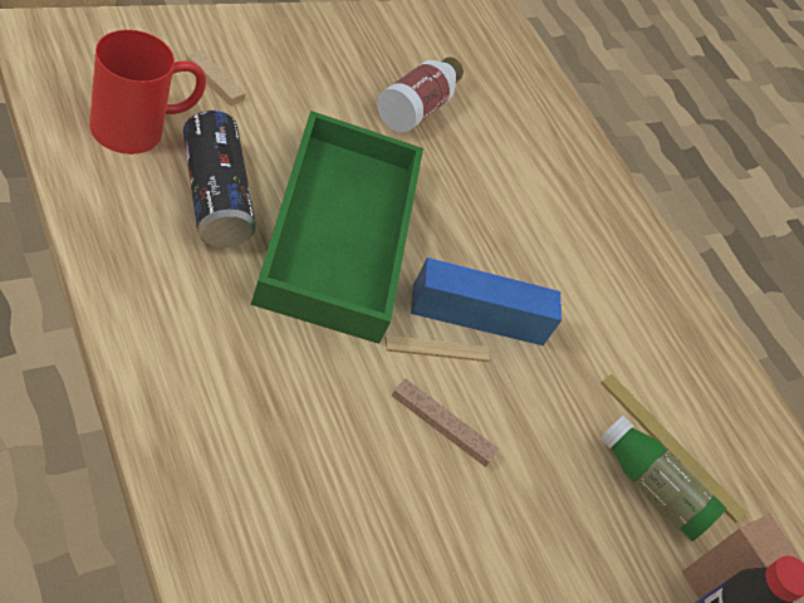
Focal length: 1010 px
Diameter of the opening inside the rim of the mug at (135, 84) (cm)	6.8 cm
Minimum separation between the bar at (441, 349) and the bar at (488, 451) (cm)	3.4 cm
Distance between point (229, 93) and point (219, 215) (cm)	20.5 cm
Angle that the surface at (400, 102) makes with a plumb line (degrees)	1 degree
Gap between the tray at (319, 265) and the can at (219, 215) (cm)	1.6 cm
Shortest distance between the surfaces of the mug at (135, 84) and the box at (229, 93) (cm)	5.3 cm
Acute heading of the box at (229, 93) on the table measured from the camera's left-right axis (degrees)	44 degrees
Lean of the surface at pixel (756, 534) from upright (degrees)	90 degrees
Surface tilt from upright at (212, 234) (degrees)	0 degrees
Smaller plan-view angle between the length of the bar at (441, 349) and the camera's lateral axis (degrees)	5 degrees
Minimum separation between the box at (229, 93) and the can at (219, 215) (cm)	5.9 cm
